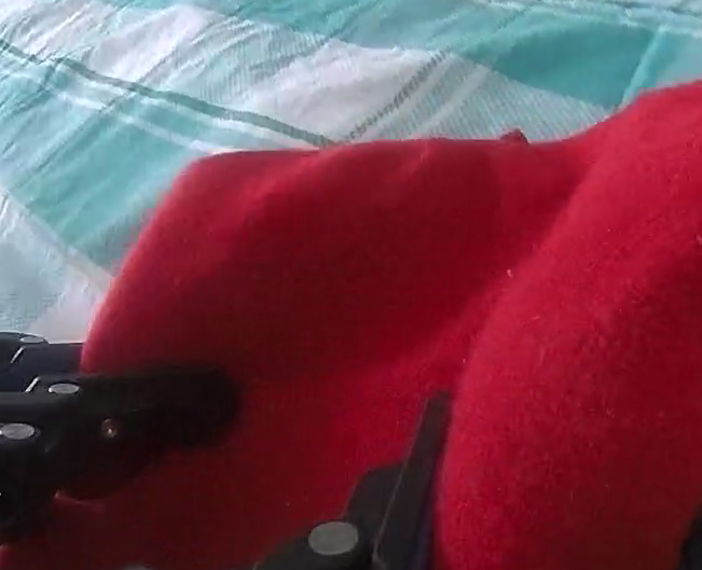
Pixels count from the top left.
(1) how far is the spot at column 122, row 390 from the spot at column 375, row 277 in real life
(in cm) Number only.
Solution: 6.1
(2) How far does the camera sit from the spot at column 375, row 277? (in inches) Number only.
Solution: 5.9
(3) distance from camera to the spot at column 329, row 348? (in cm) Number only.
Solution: 14.6
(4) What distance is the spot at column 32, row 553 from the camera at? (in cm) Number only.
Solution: 12.6
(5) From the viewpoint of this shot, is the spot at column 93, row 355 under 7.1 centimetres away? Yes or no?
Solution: No
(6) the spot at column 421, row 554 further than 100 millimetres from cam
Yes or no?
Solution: No
